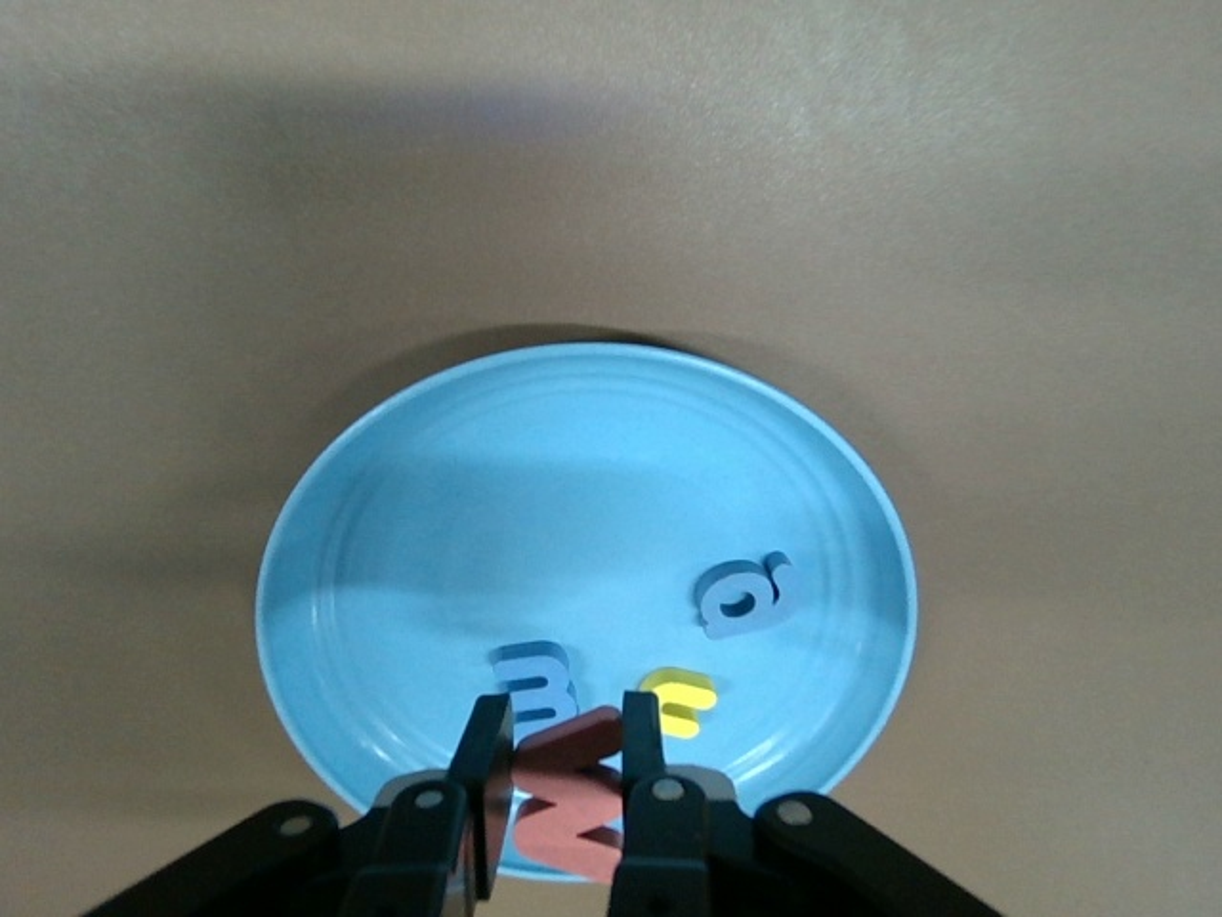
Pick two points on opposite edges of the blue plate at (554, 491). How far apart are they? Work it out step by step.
Physical span ≈ 18.8 cm
Opposite edges: (260, 575), (913, 579)
Span in pixels = √((913 − 260)² + (579 − 575)²) = 653 px
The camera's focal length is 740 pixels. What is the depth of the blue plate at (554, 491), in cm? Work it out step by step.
Depth = focal length × physical span / span in pixels = 740 × 18.8 / 653 = 21.3 cm
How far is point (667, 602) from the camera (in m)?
0.240
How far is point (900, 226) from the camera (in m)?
0.201
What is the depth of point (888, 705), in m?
0.234
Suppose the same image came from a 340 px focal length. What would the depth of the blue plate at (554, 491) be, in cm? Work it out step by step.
Depth = focal length × physical span / span in pixels = 340 × 18.8 / 653 = 9.8 cm
